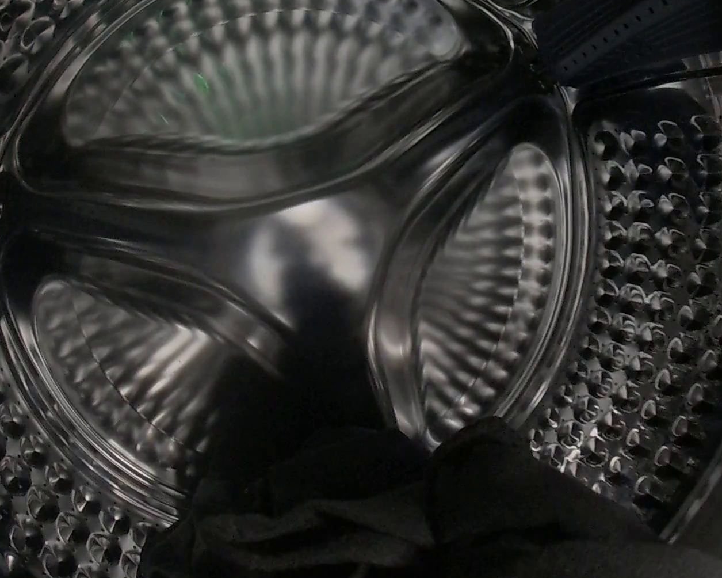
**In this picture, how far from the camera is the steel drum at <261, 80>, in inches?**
about 6.6 inches

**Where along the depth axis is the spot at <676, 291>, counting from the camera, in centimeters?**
about 15.2 centimeters

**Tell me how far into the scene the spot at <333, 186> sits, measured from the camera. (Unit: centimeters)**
about 17.4 centimeters

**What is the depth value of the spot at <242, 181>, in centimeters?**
about 16.6 centimeters

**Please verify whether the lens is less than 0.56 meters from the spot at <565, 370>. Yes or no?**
yes

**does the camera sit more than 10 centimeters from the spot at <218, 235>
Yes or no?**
yes

